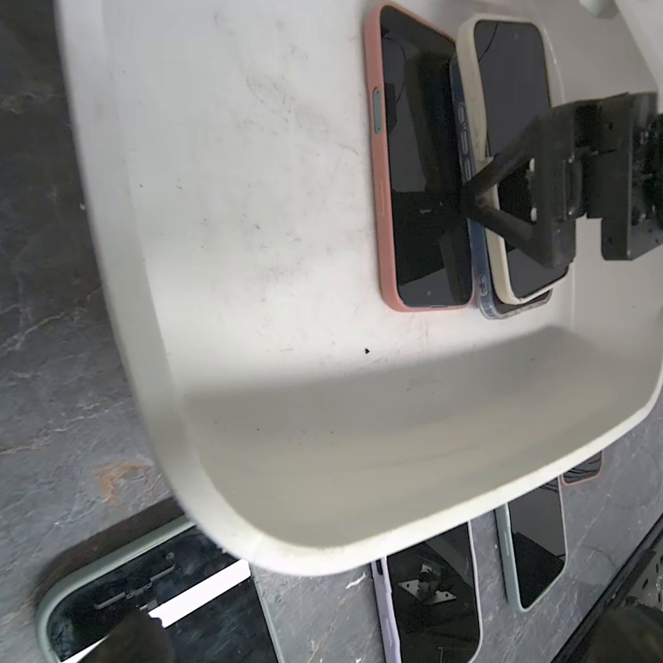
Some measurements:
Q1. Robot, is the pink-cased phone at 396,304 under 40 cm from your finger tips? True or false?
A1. True

